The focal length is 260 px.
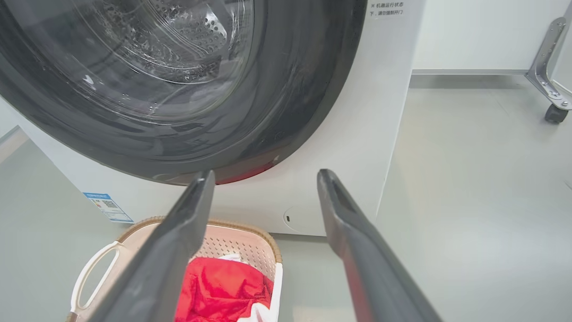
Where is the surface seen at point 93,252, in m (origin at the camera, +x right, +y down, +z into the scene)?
(-0.426, 0.203, 0.554)

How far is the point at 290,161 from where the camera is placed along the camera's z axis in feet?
1.174

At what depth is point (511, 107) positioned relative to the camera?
28.89 inches

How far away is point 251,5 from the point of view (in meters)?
0.225

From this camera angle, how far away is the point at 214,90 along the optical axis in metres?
0.308

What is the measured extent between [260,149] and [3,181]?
980 millimetres

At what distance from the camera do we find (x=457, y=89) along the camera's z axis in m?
0.819

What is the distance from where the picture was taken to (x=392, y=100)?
281 millimetres

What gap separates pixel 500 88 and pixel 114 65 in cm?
100.5

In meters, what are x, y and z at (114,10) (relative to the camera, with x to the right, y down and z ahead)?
(-0.208, -0.182, 0.292)

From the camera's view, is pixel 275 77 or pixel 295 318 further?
pixel 295 318

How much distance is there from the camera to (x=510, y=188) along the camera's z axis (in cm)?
55.5

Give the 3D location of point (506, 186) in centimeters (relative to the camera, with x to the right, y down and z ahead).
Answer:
(46.6, 5.3, 56.2)

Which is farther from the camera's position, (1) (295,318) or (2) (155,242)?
(1) (295,318)

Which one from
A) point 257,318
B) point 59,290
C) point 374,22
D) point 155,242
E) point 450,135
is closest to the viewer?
point 155,242

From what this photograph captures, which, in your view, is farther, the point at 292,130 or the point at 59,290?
the point at 59,290

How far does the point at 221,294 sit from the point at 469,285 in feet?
1.320

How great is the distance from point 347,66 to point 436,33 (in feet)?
2.293

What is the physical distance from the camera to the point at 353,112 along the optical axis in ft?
0.967

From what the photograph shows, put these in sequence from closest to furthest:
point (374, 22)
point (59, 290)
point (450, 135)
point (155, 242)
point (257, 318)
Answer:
point (155, 242) < point (374, 22) < point (257, 318) < point (59, 290) < point (450, 135)

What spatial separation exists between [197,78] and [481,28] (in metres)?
0.807

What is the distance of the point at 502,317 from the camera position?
0.403 metres

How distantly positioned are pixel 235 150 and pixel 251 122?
1.83 inches
